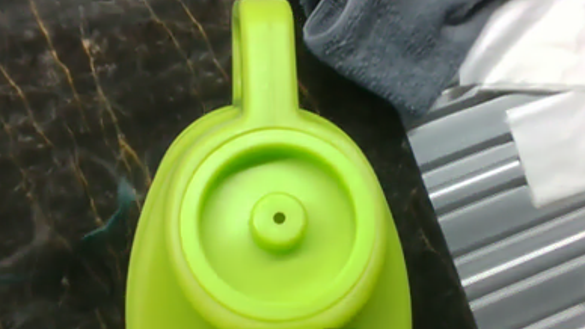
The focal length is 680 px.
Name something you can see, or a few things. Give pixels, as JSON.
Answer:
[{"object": "can", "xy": [276, 234]}]

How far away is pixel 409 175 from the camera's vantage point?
1.881ft

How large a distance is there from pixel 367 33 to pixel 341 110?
0.08 meters

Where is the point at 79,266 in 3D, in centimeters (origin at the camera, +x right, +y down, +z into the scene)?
(-16.6, 7.9, 53.4)

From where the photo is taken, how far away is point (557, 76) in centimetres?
58.9

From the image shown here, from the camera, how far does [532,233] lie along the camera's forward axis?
59.4cm

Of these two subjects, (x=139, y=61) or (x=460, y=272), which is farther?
(x=460, y=272)

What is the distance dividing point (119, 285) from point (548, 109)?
15.28 inches

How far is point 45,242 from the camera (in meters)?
0.53

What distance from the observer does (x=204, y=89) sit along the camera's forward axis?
54.4 cm

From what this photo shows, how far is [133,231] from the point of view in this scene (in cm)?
53.9

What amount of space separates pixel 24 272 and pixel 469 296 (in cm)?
36.4

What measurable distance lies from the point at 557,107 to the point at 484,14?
108 mm

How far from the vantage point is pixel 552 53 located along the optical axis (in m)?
0.59

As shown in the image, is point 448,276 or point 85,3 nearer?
point 85,3

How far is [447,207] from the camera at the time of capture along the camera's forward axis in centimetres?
58.1

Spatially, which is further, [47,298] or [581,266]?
[581,266]

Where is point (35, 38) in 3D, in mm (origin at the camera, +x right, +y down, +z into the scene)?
(-198, -97, 524)
